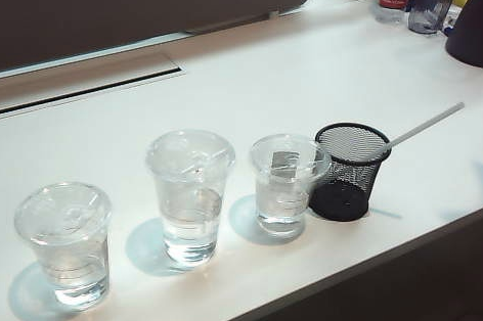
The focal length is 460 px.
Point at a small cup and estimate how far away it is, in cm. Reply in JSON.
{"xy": [61, 221], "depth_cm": 46.0}
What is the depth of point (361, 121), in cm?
80.4
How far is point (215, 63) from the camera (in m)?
0.973
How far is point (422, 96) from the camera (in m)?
0.862
